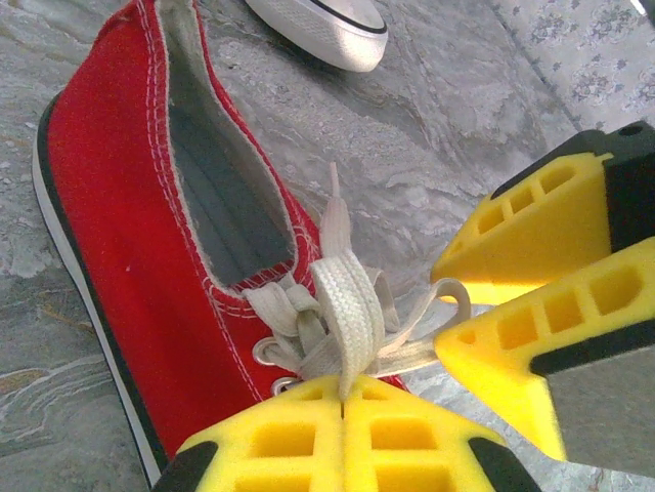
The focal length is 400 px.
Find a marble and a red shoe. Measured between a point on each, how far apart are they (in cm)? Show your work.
Marble: at (426, 132), depth ~ 31.4 cm
Red shoe: at (162, 238), depth ~ 10.4 cm
Gap across the image ~ 14.6 cm
Depth gap = 31.4 - 10.4 = 21.0 cm
Straight-line distance = sqrt(gap across the image**2 + depth gap**2) = sqrt(14.6**2 + 21.0**2) = 25.6 cm
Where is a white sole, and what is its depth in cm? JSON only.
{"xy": [64, 248], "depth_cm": 12.0}
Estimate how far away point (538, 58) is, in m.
0.653
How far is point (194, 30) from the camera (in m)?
0.117
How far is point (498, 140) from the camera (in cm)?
39.1
